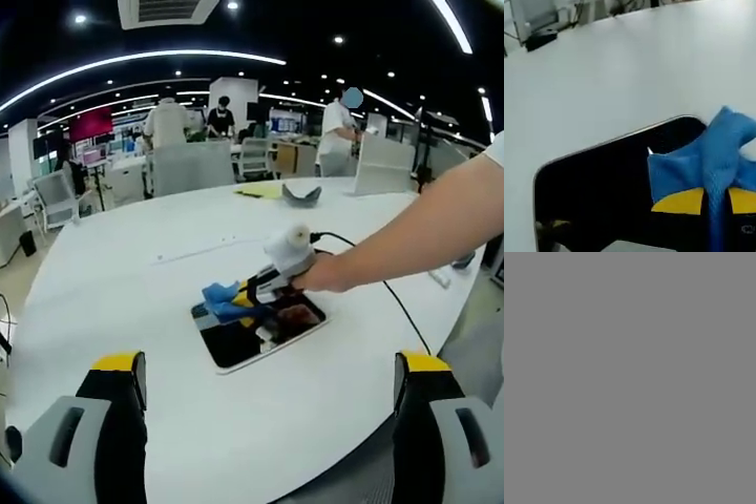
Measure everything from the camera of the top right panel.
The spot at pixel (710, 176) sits 0.11 metres from the camera.
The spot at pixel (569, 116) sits 0.24 metres from the camera.
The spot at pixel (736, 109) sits 0.18 metres from the camera.
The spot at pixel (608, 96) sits 0.26 metres from the camera.
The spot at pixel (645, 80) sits 0.26 metres from the camera.
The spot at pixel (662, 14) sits 0.51 metres from the camera.
